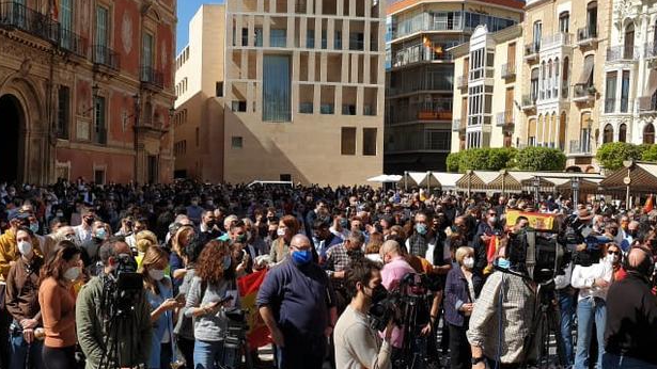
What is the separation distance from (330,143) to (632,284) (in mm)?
56062

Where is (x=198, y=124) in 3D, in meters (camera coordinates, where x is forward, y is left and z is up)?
(66.76, 11.04, 5.11)

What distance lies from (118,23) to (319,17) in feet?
87.9

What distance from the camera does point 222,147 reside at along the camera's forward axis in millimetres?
61532

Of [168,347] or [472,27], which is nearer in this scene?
[168,347]

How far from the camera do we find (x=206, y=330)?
270 inches

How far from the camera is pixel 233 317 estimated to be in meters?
5.77

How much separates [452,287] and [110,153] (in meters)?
30.1

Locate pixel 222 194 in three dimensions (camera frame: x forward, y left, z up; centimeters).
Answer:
(2724, 365, -35)

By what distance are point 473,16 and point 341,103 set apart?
59.0ft

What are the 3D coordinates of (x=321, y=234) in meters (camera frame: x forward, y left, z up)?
(12.18, 0.12, -0.76)

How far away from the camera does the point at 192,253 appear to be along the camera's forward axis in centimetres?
851

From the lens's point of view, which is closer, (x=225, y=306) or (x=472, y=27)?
(x=225, y=306)

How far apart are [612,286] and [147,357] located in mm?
3462

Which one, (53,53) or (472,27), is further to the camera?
(472,27)

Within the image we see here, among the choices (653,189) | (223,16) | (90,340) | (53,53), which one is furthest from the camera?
(223,16)

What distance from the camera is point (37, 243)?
819cm

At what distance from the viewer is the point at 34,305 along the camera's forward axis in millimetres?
6780

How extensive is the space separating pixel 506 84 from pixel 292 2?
1748 cm

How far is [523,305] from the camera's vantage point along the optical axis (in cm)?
615

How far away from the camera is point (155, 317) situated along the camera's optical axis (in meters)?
6.71

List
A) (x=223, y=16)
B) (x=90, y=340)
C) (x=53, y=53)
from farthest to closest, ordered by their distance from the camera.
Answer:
(x=223, y=16) → (x=53, y=53) → (x=90, y=340)

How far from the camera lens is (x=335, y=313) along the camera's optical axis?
8558 mm
